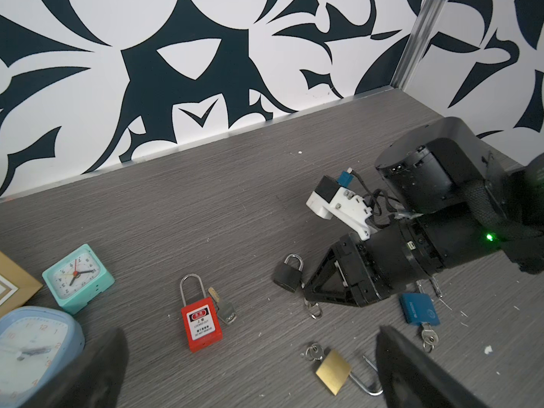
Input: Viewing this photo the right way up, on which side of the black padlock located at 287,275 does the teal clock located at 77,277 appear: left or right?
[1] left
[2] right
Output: 1
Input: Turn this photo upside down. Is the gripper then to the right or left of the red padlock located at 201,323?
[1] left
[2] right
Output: 1
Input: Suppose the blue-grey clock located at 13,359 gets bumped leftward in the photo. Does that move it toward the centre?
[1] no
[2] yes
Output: 1
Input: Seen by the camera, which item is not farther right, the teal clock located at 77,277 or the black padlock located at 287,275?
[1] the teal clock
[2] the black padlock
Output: 1
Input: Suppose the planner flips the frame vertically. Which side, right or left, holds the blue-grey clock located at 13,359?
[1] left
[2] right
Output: 1
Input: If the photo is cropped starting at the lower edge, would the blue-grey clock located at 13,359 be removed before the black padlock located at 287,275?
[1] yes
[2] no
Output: 1
